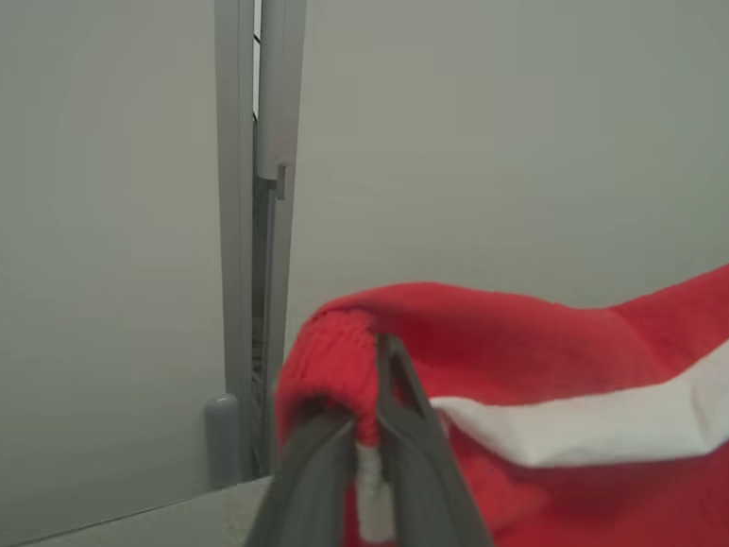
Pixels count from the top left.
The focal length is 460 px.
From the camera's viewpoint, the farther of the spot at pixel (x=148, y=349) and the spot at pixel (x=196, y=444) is the spot at pixel (x=196, y=444).
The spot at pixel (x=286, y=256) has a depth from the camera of 51 centimetres.
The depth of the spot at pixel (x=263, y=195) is 47 centimetres.
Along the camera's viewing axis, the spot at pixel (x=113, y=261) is 42 centimetres out.
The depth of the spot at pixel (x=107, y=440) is 49 centimetres.
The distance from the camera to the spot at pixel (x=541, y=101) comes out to 57 centimetres.
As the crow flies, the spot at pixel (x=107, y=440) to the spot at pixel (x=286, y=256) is 28 centimetres.
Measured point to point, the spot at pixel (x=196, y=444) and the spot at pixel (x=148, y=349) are 15 centimetres apart.
